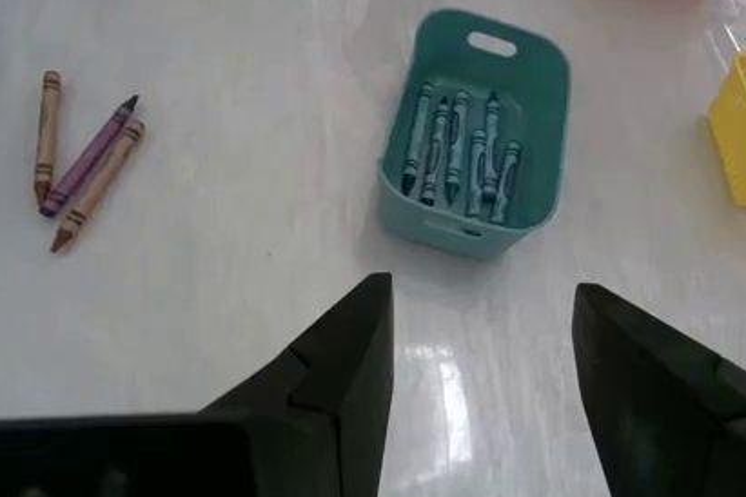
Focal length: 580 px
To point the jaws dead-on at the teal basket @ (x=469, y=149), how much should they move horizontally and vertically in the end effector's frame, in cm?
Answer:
right: 1.3 centimetres, then down: 4.9 centimetres
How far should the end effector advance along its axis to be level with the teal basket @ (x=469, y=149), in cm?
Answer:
about 29.7 centimetres
